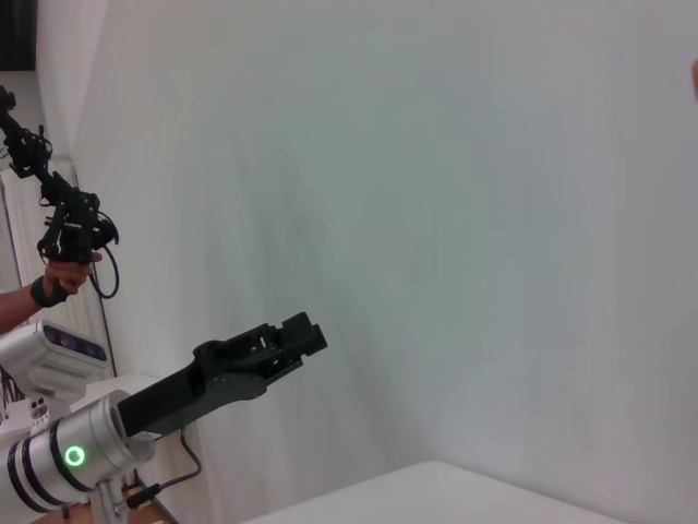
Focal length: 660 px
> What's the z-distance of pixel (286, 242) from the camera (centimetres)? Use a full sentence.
The distance from the camera to pixel (286, 242) comes out to 102.5cm.
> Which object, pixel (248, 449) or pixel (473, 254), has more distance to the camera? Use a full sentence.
Seen from the camera, of pixel (248, 449) and pixel (473, 254) the further one is pixel (248, 449).
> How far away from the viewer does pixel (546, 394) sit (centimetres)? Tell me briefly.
The z-distance from the camera to pixel (546, 394) is 64.4cm.
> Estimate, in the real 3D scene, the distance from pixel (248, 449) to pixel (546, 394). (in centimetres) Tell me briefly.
The 3D distance between pixel (248, 449) and pixel (546, 394) comes to 80.7cm.
